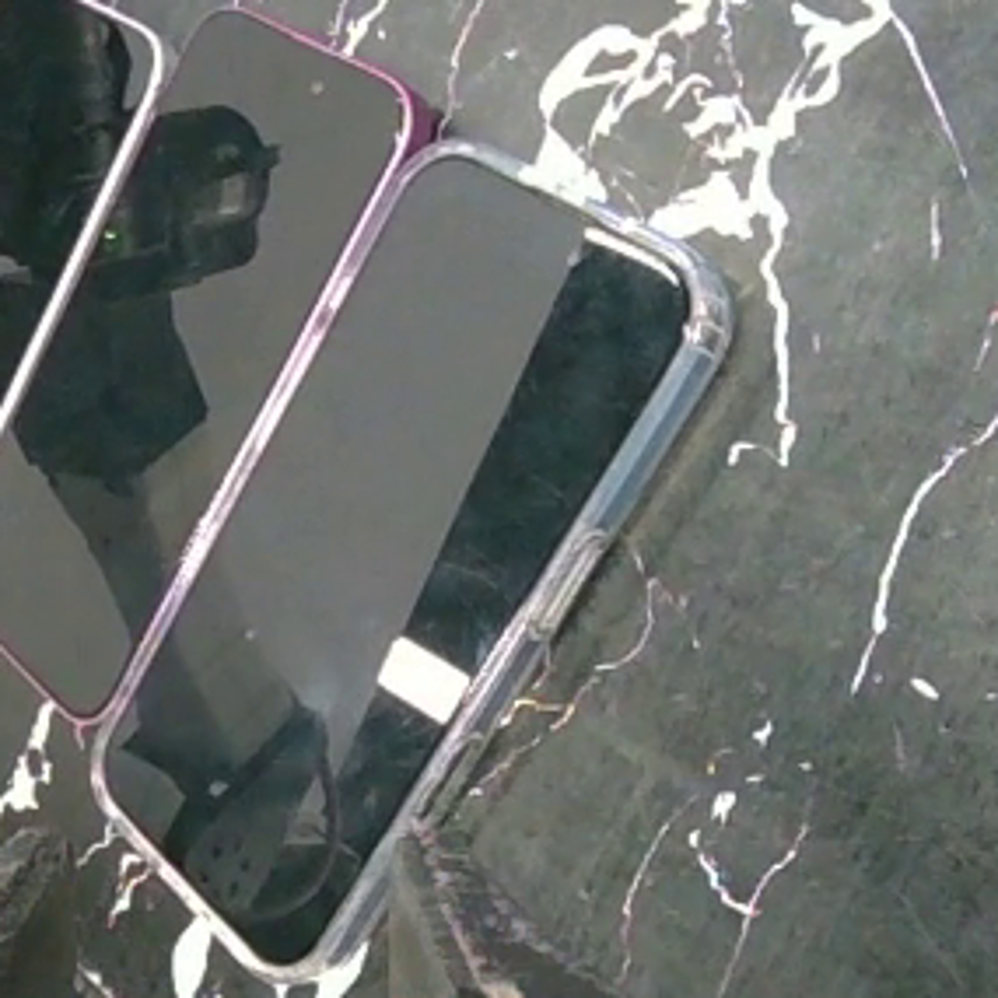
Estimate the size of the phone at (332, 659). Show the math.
Actual size ≈ 15.0 cm
Edges: (191, 904), (593, 211)
Size in pixels = sqrt((593 - 191)^2 + (904 - 211)^2) = 801 px
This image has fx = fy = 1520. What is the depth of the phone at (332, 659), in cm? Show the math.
Depth = focal length * actual size / size in pixels = 1520 * 15.0 / 801 = 28.5 cm
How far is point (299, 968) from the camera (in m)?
0.288
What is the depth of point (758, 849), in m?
0.242
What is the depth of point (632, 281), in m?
0.256
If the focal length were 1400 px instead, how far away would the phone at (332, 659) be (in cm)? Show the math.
Depth = focal length * actual size / size in pixels = 1400 * 15.0 / 801 = 26.2 cm
